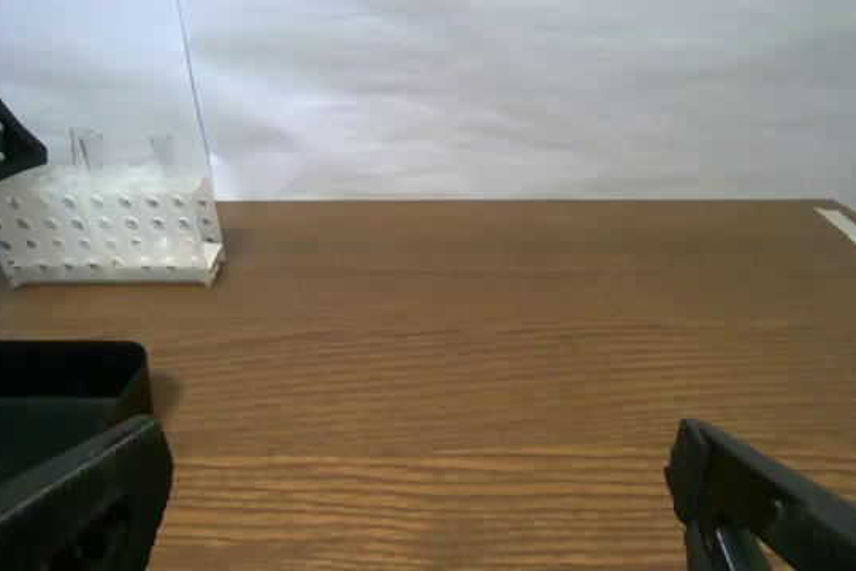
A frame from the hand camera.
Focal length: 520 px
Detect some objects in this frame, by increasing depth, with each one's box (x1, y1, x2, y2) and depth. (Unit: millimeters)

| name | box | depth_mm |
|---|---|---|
| clear test tube | [81, 130, 103, 178] | 444 |
| clear test tube | [151, 135, 178, 176] | 455 |

